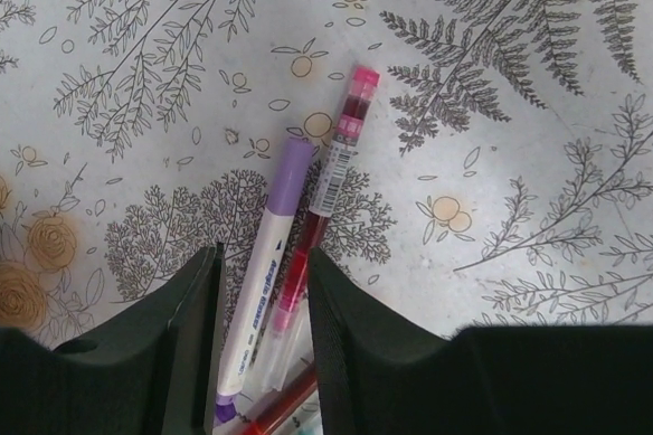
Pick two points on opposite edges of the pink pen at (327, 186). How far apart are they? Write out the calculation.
Real size ~ 14.5 cm
Edges: (264, 390), (364, 68)
Size in pixels = sqrt((364 - 264)**2 + (390 - 68)**2) = 337 px
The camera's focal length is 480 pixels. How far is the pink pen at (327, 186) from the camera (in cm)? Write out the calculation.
Distance = focal length * real size / size in pixels = 480 * 14.5 / 337 = 20.7 cm
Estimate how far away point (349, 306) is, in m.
0.089
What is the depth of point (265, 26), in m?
0.194
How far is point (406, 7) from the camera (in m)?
0.180
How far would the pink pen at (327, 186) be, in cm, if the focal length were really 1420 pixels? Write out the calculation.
Distance = focal length * real size / size in pixels = 1420 * 14.5 / 337 = 61.1 cm
